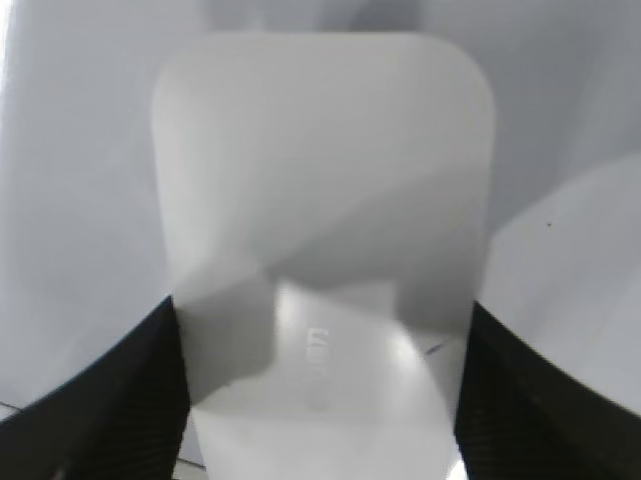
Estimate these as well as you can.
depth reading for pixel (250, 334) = 107mm.
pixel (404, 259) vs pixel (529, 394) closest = Pixel (529, 394).
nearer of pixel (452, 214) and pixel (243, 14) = Pixel (452, 214).
